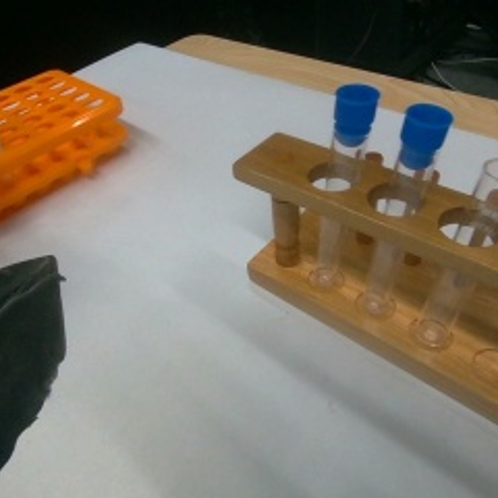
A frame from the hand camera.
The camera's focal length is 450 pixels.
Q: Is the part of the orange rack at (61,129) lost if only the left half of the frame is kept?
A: No
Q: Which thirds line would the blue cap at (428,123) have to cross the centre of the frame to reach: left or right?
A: Left
